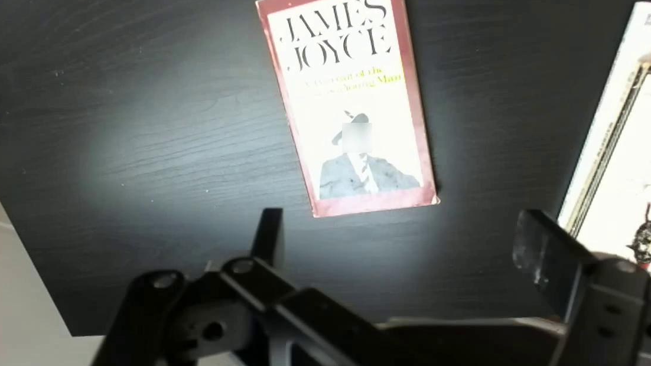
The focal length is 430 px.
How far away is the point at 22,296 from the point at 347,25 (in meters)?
0.74

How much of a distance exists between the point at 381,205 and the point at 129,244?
10.89 inches

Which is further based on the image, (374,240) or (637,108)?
(374,240)

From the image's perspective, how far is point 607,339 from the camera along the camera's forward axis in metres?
0.08

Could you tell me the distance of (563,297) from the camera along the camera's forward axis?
13.2 centimetres

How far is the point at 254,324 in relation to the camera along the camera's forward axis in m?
0.11

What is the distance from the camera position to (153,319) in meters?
0.09

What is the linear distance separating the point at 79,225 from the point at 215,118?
8.62 inches

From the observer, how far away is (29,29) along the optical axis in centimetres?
39.1

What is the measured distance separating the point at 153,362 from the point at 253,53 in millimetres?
304

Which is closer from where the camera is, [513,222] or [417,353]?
[417,353]

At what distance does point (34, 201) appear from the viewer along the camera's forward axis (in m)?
0.47

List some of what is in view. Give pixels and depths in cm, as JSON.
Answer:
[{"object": "dark bench", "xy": [173, 144], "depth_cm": 40.1}]

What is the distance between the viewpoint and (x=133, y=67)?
0.38m

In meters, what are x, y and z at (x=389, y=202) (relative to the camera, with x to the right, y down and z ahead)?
(0.055, 0.016, 0.372)

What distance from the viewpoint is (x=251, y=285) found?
0.11 meters

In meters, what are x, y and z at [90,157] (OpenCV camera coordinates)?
(-0.235, -0.025, 0.430)

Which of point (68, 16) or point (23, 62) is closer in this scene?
point (68, 16)
